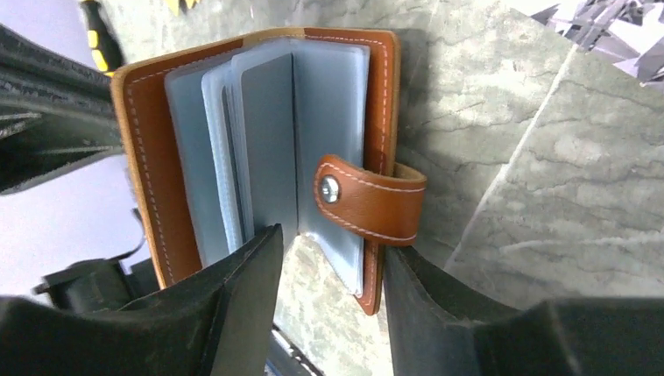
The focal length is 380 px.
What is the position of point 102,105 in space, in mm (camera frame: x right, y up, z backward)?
(-69, 25, -116)

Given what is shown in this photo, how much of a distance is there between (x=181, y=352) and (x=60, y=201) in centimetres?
71.6

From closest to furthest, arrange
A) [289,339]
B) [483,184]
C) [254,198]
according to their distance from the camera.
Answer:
1. [483,184]
2. [254,198]
3. [289,339]

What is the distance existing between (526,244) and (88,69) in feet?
0.463

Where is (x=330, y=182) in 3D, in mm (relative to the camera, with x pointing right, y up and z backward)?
(0, 2, -121)

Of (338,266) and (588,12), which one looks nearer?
(588,12)

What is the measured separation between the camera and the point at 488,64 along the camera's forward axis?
3.92 inches

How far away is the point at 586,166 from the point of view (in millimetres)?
88

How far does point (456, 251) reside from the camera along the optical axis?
0.131 meters

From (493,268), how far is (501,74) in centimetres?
6.1

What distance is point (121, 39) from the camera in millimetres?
404

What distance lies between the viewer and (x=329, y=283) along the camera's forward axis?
21.6 cm

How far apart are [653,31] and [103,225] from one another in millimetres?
787

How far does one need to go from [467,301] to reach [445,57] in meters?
0.070

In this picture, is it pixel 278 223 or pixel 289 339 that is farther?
pixel 289 339

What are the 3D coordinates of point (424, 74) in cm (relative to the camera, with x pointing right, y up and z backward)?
(2.9, 3.5, -11.7)

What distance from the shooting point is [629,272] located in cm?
8.9

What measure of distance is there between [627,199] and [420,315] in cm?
5.7

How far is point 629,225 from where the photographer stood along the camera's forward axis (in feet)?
0.280

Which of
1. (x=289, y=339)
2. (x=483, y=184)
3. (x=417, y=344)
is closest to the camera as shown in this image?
(x=417, y=344)

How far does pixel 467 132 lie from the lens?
0.112 meters

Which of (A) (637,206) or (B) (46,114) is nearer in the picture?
(A) (637,206)

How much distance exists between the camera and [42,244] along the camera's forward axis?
63.9 cm
